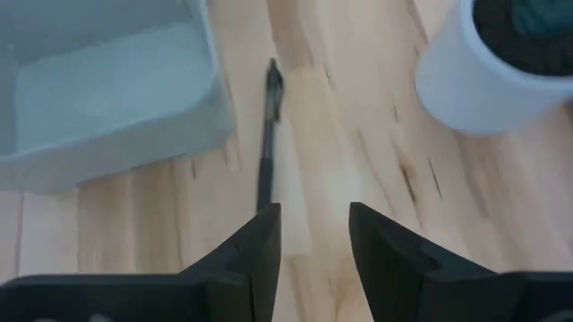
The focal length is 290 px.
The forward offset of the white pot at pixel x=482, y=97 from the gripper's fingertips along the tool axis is 9.6 cm.
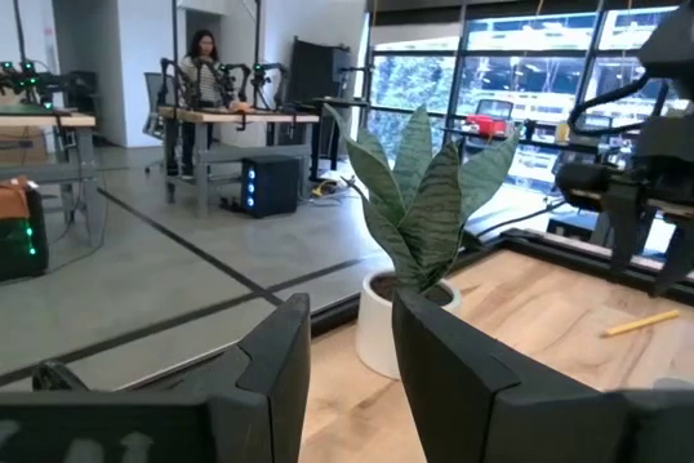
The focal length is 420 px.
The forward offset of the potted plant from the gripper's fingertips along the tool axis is 21.7 cm.
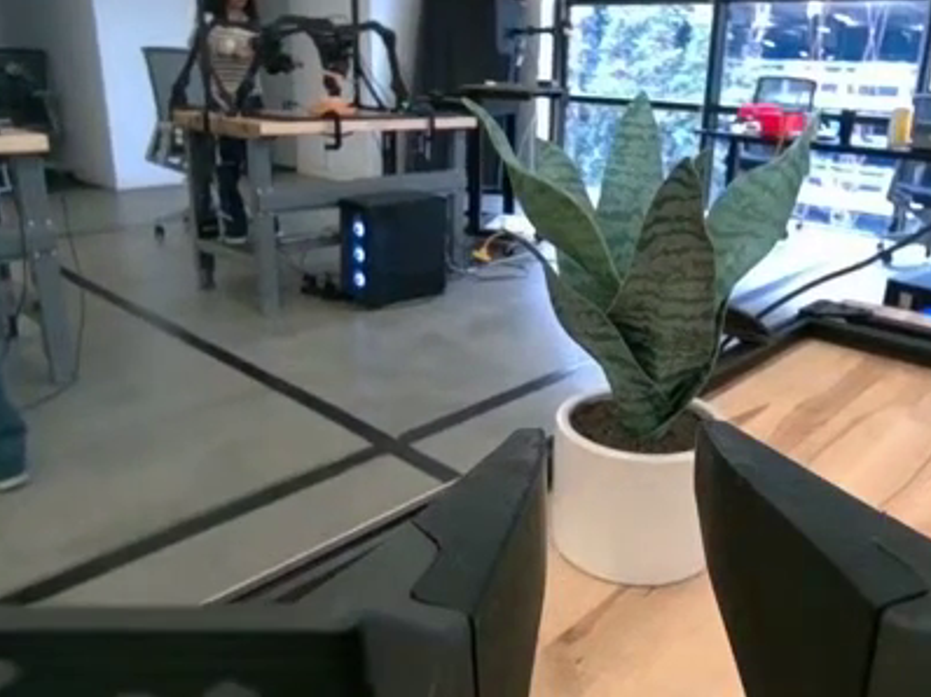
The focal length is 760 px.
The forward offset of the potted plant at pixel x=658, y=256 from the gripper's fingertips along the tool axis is 21.8 cm.
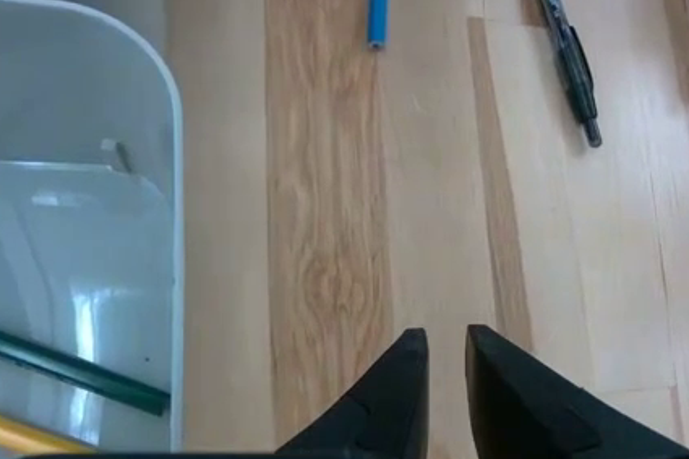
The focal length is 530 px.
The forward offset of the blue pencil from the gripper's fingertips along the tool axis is 14.8 cm.
